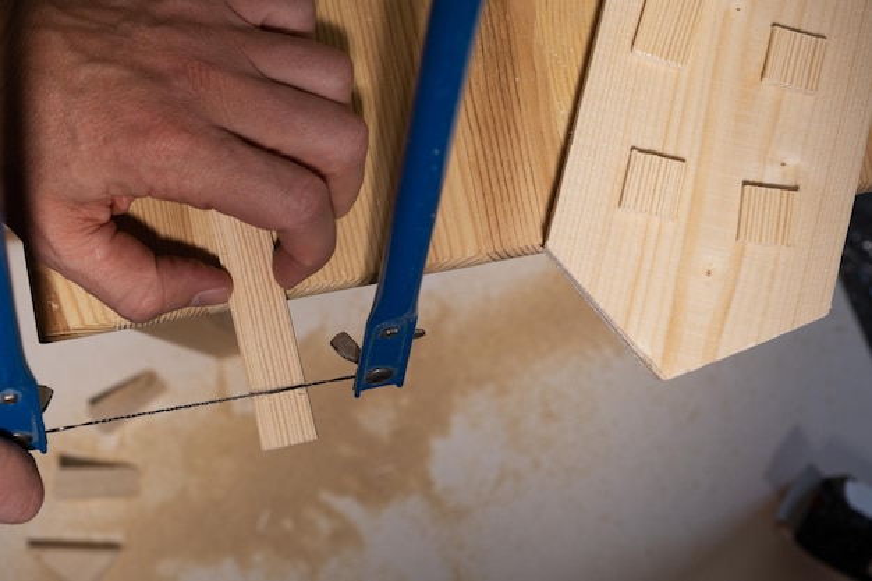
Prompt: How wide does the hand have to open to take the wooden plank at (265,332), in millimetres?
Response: 21

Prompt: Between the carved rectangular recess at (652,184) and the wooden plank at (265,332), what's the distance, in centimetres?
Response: 15.4

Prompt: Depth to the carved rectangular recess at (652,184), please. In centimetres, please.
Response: 50.3

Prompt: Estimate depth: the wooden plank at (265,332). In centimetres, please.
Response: 50.3

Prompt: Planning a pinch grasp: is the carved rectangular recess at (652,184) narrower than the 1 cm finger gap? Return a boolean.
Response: false

